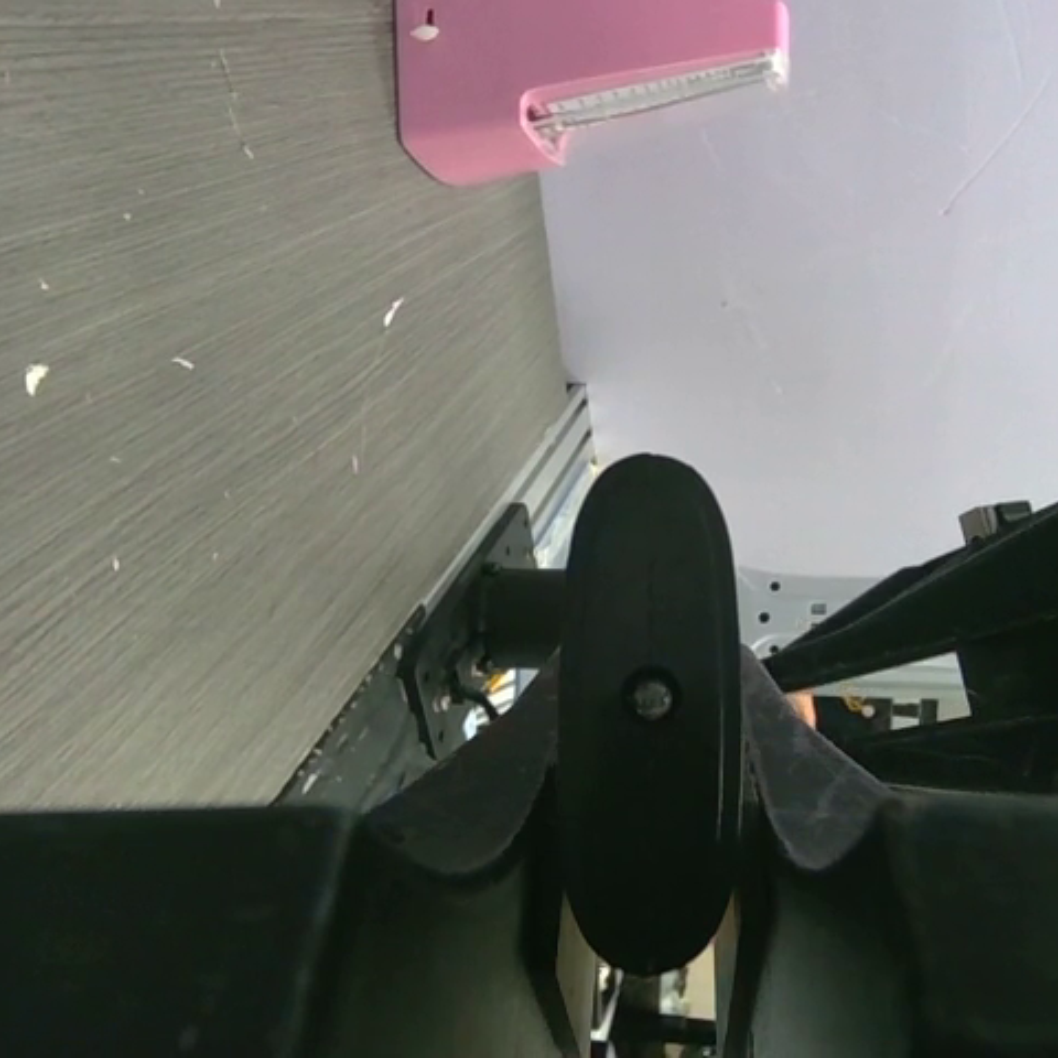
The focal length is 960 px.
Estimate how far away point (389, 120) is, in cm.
48.2
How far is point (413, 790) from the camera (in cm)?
8.3
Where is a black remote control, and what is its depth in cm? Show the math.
Position in the image: (649, 662)
Opposite edges: (650, 455), (650, 975)
Size in the image = 975 - 455 = 520 px
Real size ~ 4.2 cm
Depth = focal length * real size / size in the image = 960 * 4.2 / 520 = 7.8 cm
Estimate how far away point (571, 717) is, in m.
0.076
